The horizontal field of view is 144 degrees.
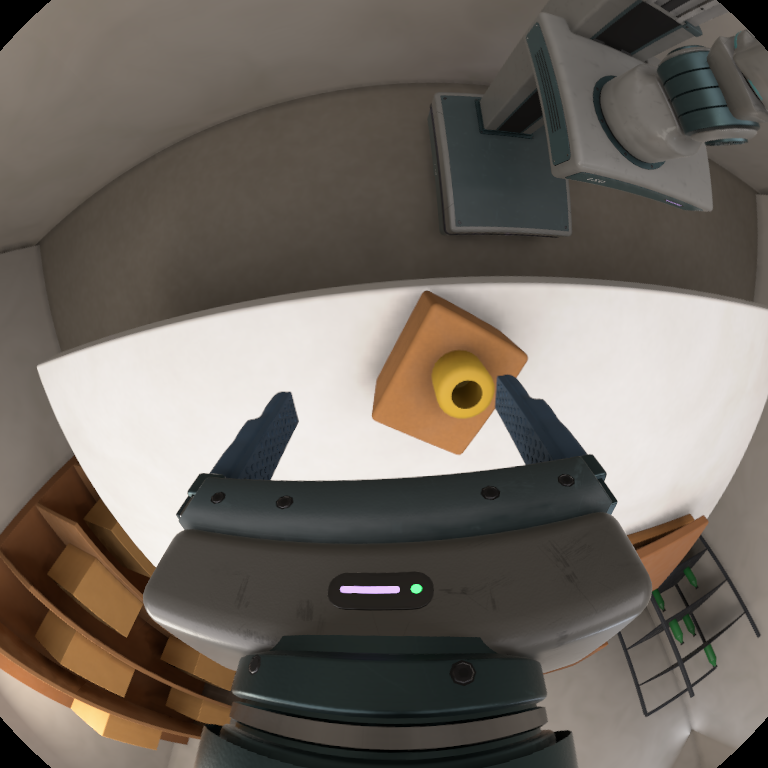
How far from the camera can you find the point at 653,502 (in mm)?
687

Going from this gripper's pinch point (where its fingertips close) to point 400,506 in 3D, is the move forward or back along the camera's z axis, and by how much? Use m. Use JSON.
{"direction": "back", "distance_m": 0.097}

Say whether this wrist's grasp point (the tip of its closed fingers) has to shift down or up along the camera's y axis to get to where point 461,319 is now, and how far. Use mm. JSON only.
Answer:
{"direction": "up", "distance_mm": 85}

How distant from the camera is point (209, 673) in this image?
53.29 inches

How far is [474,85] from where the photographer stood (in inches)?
30.00

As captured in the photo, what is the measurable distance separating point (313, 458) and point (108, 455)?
2.378 ft

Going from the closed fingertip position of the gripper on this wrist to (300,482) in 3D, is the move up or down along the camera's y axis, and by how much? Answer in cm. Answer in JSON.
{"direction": "down", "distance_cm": 1.8}

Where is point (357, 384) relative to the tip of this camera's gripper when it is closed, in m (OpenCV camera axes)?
(-0.052, -0.008, 0.371)

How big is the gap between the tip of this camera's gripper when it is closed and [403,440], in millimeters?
432

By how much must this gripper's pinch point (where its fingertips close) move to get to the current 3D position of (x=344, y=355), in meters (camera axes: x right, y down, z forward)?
(-0.072, -0.057, 0.349)

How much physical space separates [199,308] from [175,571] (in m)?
1.450

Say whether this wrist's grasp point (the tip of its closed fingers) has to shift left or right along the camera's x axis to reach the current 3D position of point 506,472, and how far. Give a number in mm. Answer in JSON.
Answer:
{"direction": "right", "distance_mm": 26}

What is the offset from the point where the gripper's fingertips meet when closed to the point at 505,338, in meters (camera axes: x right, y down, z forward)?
(0.162, -0.071, 0.234)

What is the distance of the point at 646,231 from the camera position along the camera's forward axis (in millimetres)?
945

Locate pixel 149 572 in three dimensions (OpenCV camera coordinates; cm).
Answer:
(-147.3, 118.4, 126.2)

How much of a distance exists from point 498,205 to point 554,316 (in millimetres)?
535

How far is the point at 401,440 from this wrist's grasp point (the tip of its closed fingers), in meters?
0.432

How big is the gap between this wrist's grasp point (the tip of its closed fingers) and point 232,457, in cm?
8.8

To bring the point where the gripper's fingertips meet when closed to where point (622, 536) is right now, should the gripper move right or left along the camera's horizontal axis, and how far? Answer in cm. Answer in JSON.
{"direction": "right", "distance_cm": 4.5}

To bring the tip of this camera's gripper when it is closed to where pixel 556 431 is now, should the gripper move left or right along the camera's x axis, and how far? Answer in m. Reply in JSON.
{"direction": "right", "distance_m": 0.060}
